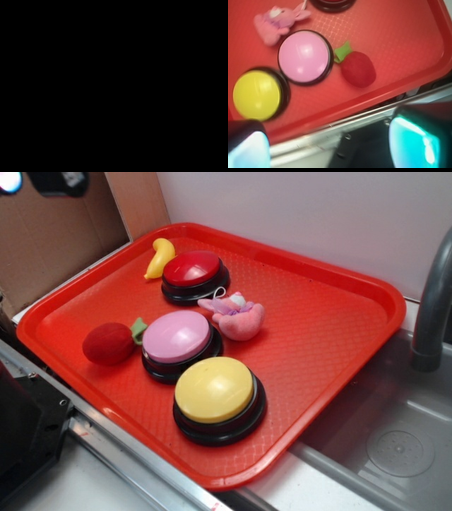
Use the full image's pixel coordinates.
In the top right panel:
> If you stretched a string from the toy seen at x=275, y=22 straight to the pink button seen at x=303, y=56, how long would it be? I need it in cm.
Approximately 6.6cm.
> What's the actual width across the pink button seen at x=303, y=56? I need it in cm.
Roughly 7.7cm.
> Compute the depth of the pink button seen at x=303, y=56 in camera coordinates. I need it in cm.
Close to 23.6cm.
